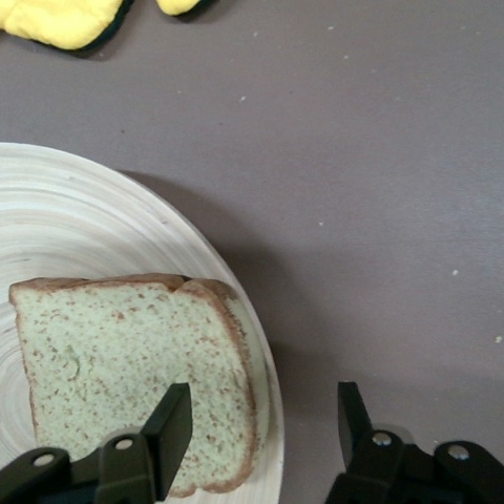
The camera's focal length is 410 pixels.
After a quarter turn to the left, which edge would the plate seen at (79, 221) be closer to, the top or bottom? Bottom
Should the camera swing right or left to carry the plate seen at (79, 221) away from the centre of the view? Right
